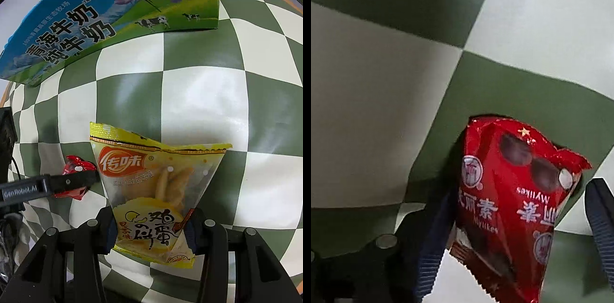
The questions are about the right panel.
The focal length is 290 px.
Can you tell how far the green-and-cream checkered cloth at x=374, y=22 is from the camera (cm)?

It's roughly 8.6 centimetres from the lens.

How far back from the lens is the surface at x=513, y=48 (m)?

Estimated at 0.100 metres.

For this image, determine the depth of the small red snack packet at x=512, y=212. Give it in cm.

It's 9.7 centimetres away.

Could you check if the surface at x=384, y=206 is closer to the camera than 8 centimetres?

no

